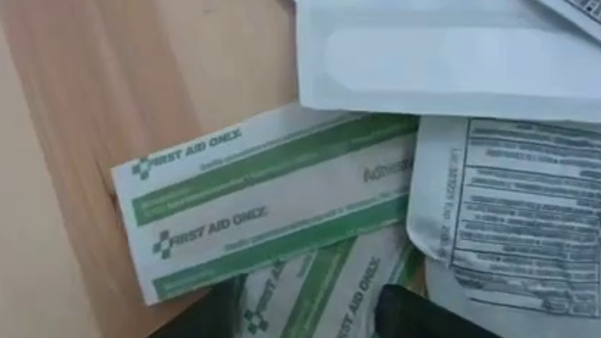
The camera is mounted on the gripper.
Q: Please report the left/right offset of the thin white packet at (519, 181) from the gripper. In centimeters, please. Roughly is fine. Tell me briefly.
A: Roughly 4 centimeters to the right.
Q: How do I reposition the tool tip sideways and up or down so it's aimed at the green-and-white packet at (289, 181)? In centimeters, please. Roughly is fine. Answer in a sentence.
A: Jog 1 centimeter to the left and 3 centimeters up.
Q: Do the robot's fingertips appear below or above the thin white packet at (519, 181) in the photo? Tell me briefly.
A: In the photo, the robot's fingertips are below the thin white packet at (519, 181).
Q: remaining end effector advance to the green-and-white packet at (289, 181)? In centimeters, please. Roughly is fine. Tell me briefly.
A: About 1 centimeter, forward only.
